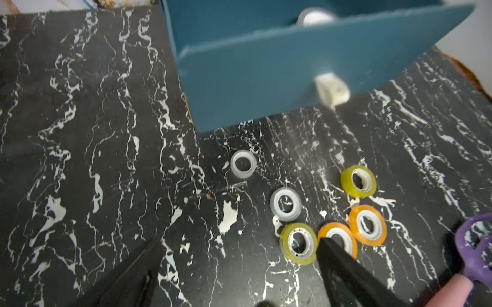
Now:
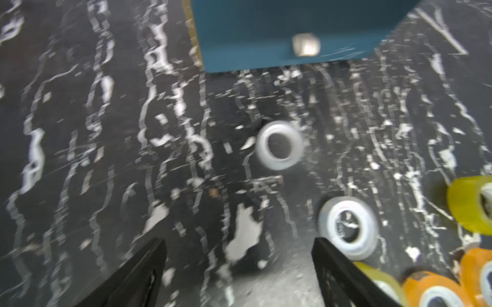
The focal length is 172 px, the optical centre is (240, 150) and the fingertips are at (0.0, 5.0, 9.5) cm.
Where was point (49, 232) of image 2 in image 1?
[113, 233]
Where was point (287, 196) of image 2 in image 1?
[251, 192]
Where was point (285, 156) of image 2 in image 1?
[247, 169]
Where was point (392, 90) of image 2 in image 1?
[306, 123]
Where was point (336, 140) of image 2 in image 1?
[276, 156]
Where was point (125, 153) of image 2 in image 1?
[153, 181]
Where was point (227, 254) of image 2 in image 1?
[220, 229]
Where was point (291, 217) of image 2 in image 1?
[254, 203]
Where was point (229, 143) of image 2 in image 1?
[214, 166]
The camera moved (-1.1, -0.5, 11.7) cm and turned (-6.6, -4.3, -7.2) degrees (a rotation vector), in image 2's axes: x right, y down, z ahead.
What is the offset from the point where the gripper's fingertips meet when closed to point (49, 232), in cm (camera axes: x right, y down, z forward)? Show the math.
Same point in image 1: (113, 233)
Lens distortion: small
Without the rotation = (113, 233) rotated by (6.6, 4.3, 7.2) degrees = (129, 192)
Parallax in x = 129 - 49 = 80 px
Pixels from centre = 129 - 240 = -111 px
Depth = (focal length * move right - pixels from centre * move ahead) / parallax = (172 * (-1.1) - (-111) * 11.7) / 80 = (-189.2 - (-1298.7)) / 80 = 1109.5 / 80 = 13.9 cm
Right of the camera: about -15.5 cm
Down from the camera: about 6.3 cm
From the fingertips = (right, down, depth) - fingertips = (-15.5, 6.3, 13.9) - (0.0, 5.0, 9.5) = (-15.5, 1.3, 4.4) cm
Would the fingertips close on that exact spot? no
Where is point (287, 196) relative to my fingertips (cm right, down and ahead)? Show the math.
Same point in image 1: (251, 192)
Lens distortion: small
Without the rotation = (251, 192) rotated by (6.6, 4.3, 7.2) degrees = (260, 174)
Parallax in x = 260 - 287 = -27 px
Pixels from centre = 260 - 240 = 20 px
Depth = (focal length * move right - pixels from centre * move ahead) / parallax = (172 * (-1.1) - 20 * 11.7) / (-27) = (-189.2 - 234) / (-27) = -423.2 / (-27) = 15.7 cm
Right of the camera: about 4.3 cm
Down from the camera: about 4.0 cm
From the fingertips = (right, down, depth) - fingertips = (4.3, 4.0, 15.7) - (0.0, 5.0, 9.5) = (4.3, -1.0, 6.2) cm
Would the fingertips close on that exact spot? no
